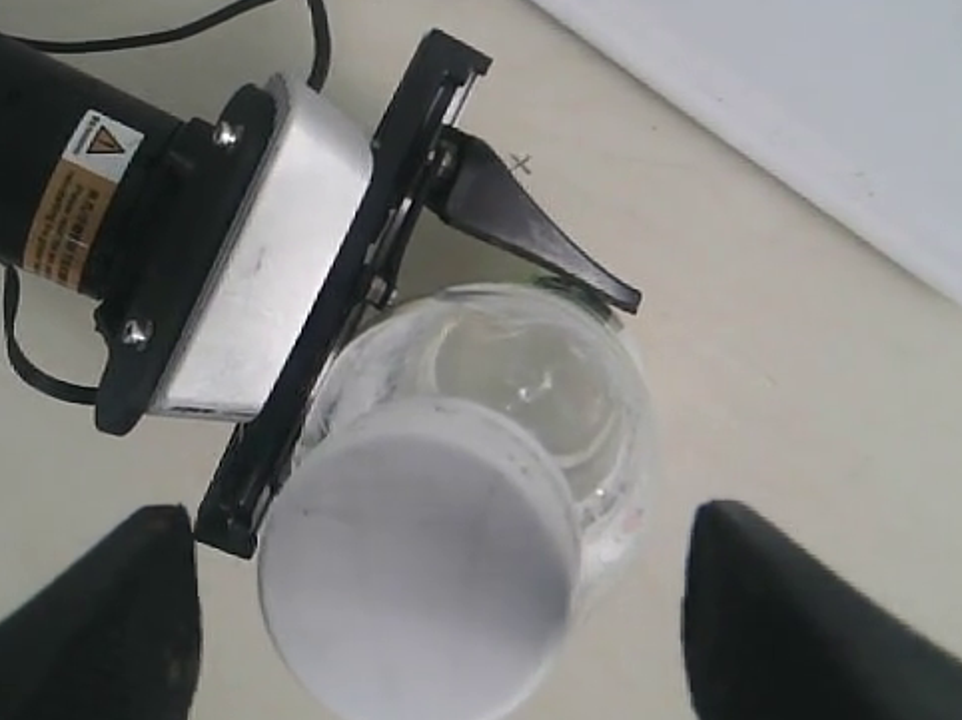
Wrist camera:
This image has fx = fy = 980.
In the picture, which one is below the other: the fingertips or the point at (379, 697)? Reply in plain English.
The point at (379, 697) appears below the fingertips in the picture.
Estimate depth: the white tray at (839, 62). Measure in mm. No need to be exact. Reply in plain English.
The white tray at (839, 62) sits 322mm from the camera.
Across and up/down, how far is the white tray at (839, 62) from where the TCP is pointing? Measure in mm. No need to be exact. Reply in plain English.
Lining the jaws up with the white tray at (839, 62) requires a translation of 132mm to the right and 35mm up.
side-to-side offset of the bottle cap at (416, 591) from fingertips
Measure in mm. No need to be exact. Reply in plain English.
With respect to the gripper tips, the lateral displacement of the bottle cap at (416, 591) is 4mm to the left.
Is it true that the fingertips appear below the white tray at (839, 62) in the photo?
Yes.
